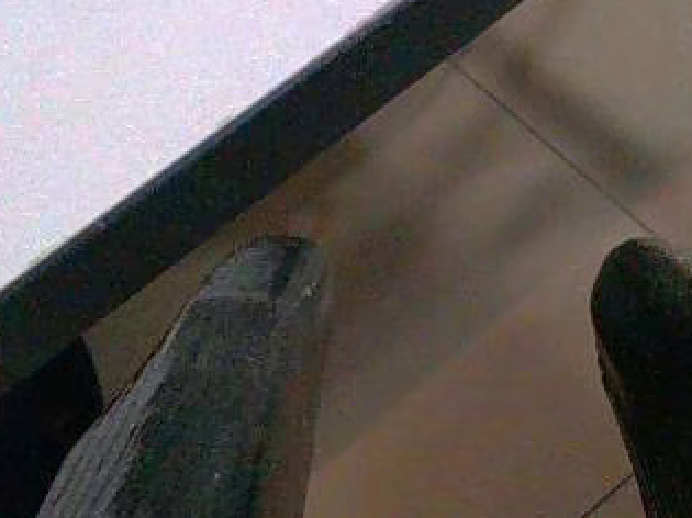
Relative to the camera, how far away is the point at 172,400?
6.7 centimetres

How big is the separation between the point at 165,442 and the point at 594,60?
952mm

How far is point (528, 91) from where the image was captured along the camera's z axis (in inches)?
37.57

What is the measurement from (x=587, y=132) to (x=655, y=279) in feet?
2.821

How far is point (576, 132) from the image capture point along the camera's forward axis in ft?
2.994

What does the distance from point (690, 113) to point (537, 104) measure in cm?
15.9

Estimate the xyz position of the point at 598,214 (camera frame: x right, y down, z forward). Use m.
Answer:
(0.248, -0.044, 0.866)

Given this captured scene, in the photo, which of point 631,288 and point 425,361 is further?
point 425,361

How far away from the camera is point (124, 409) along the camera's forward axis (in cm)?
7.0

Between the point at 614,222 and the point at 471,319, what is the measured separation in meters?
0.168

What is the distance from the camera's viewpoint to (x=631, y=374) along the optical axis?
0.286 feet

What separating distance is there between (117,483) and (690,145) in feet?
2.920

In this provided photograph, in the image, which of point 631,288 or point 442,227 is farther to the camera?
point 442,227

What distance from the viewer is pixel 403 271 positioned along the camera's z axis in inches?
35.71

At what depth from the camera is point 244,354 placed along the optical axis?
0.234 ft

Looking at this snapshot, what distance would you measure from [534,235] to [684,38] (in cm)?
27.9

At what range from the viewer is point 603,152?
892 mm

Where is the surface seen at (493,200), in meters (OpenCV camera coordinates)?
(0.151, -0.060, 0.910)

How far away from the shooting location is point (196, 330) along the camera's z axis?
0.077m

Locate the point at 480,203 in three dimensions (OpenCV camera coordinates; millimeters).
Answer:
(138, -58, 914)
